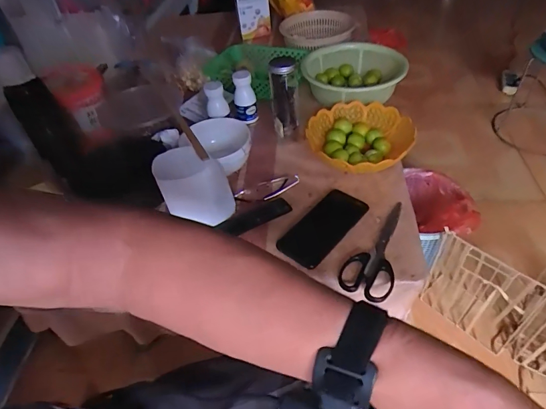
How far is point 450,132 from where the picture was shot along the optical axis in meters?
1.377

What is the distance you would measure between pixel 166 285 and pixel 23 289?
0.080 metres

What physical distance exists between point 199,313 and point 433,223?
29.88 inches

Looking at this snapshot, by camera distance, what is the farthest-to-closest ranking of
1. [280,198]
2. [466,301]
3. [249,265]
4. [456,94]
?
1. [456,94]
2. [466,301]
3. [280,198]
4. [249,265]

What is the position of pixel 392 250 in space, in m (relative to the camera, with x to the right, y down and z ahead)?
(0.182, 0.071, 0.560)

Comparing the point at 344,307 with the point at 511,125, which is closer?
the point at 344,307

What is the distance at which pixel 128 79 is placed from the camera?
0.919 meters

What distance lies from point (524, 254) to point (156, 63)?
1.135 metres

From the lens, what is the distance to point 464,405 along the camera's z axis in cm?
19.4

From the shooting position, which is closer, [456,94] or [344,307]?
[344,307]

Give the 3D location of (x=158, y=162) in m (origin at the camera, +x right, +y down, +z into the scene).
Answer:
(-0.167, -0.063, 0.554)

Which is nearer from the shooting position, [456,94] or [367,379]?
[367,379]

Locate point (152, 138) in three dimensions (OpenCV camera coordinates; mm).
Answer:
(-228, -127, 718)

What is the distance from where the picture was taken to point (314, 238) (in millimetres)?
599

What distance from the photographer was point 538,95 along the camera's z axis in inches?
55.16

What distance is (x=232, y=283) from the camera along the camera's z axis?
0.241 meters

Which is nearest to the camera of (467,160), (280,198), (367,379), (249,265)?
(367,379)

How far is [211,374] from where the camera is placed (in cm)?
41.3

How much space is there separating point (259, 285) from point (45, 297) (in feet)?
0.455

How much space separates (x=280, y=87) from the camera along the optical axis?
0.726 m

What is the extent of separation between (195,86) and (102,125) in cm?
27.3

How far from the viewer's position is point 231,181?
71.2 centimetres

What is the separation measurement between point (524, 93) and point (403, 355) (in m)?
1.581
